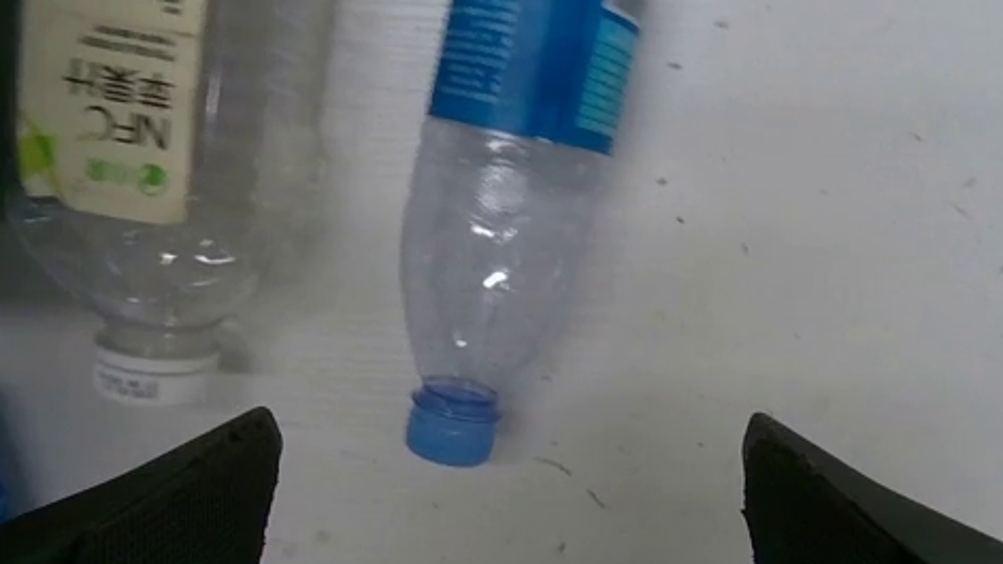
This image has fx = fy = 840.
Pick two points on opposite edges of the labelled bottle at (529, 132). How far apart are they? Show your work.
Real size ~ 5.9 cm
Edge pixels: (431, 112), (612, 149)
Size in the image = sqrt((612 - 431)**2 + (149 - 112)**2) = 185 px
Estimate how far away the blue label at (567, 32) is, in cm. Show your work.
Real size ~ 5.7 cm
Edge pixels: (452, 6), (633, 48)
Size in the image = sqrt((633 - 452)**2 + (48 - 6)**2) = 186 px
Distance from the camera = focal length * real size / size in the image = 840 * 5.7 / 186 = 25.7 cm
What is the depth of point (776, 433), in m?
0.13
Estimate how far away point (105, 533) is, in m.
0.09
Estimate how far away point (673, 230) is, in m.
0.32
